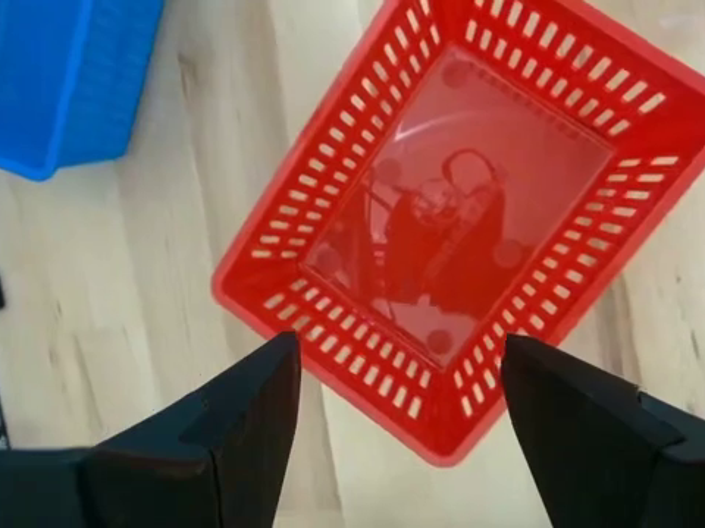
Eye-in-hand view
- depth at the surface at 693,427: 6.2 centimetres
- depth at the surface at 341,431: 24.0 centimetres
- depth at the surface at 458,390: 19.9 centimetres
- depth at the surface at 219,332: 24.8 centimetres
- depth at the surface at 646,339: 20.8 centimetres
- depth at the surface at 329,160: 19.2 centimetres
